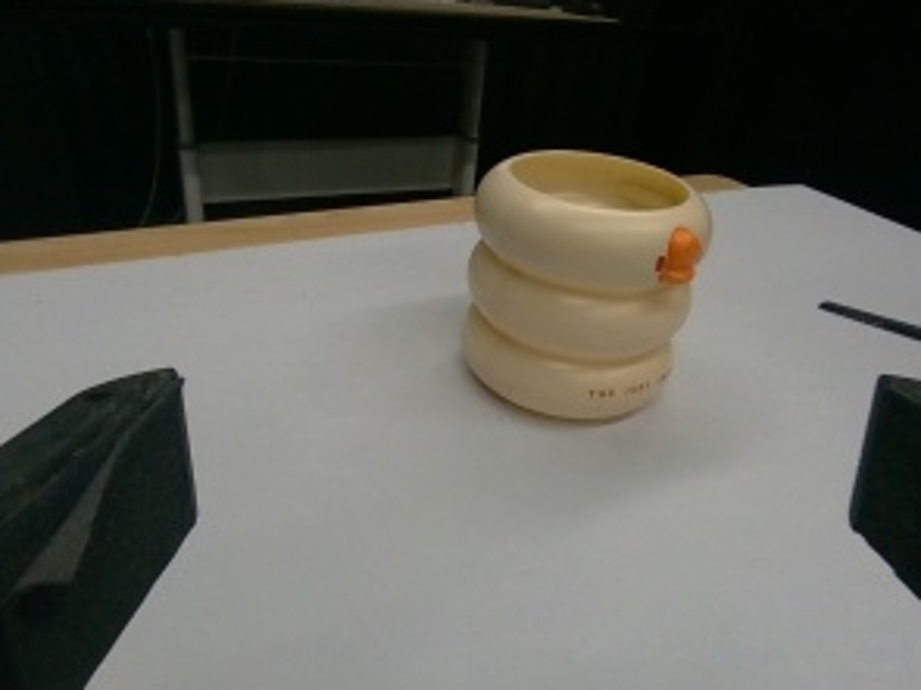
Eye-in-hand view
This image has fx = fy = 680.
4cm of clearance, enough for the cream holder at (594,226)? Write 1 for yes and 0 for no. 0
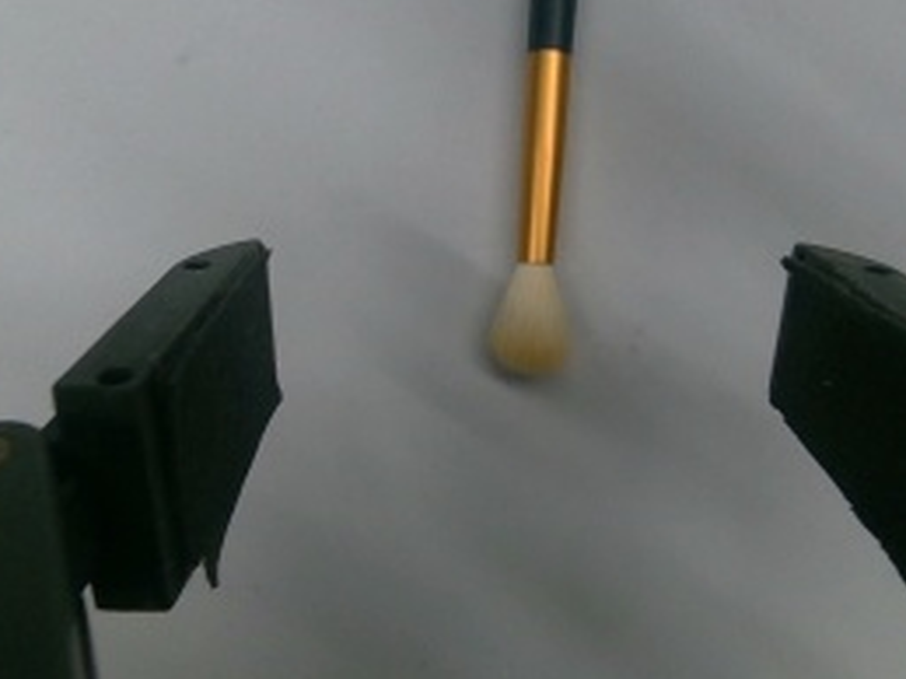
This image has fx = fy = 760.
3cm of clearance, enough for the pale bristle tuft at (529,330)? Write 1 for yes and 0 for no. 1
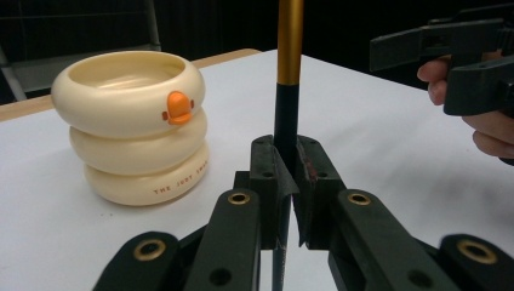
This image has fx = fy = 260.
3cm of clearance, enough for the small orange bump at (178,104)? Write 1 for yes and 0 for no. 1
